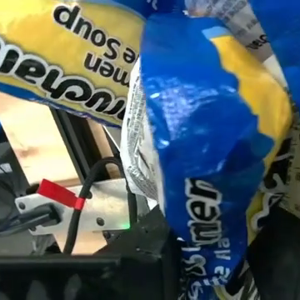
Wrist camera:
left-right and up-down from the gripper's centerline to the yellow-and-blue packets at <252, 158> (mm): right 4, then up 35
